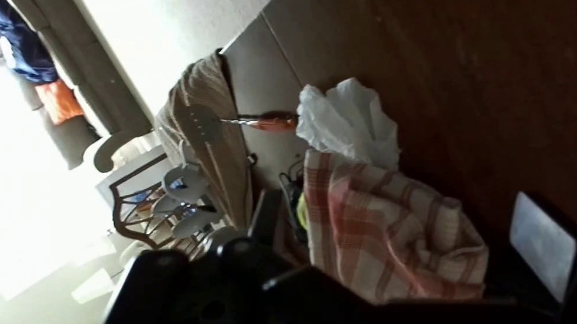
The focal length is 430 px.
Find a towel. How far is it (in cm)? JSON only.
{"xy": [396, 243], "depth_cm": 34.6}
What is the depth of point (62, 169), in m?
5.000
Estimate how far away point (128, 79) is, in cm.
467.9
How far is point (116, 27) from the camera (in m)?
4.058
